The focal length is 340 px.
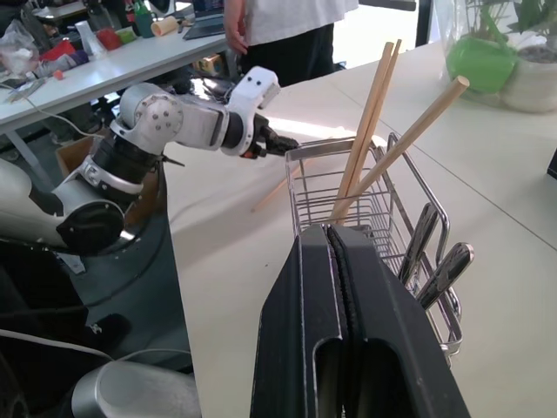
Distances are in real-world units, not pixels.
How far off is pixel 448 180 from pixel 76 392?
552 mm

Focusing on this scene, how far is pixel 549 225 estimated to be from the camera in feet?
1.296

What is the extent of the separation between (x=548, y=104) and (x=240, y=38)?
769mm

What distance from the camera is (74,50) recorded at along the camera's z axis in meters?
1.368

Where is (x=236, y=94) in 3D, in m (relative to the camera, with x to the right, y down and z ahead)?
(-0.049, -0.147, 0.441)

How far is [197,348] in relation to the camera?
35.2 centimetres

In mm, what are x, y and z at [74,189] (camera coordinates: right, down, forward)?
(-209, -20, 356)

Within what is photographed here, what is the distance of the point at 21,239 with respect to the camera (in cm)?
33.0

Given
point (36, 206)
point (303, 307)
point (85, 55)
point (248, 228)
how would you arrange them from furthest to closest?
point (85, 55) > point (248, 228) > point (36, 206) > point (303, 307)

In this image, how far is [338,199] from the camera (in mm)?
327

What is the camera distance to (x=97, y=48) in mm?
1404

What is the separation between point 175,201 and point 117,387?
0.266 metres

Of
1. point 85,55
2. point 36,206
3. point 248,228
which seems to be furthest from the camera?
point 85,55

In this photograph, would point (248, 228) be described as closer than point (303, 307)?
No

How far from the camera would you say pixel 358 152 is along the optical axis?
31.9 centimetres

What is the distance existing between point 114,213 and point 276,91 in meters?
0.260

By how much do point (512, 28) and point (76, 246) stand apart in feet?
2.159

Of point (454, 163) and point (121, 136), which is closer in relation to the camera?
point (121, 136)

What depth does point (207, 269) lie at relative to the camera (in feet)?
1.396

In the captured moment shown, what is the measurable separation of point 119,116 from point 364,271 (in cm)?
35.8

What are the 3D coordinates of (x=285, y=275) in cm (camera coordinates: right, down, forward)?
(0.2, 1.4, 7.3)

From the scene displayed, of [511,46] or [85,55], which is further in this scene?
[85,55]

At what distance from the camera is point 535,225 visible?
0.398 meters
